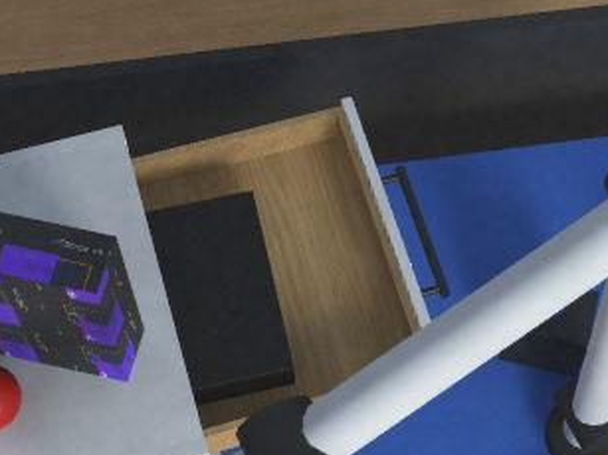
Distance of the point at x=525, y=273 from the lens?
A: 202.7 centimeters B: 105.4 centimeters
B

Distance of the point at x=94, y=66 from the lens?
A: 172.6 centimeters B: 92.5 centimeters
A

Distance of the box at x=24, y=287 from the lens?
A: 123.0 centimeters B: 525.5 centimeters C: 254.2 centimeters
A

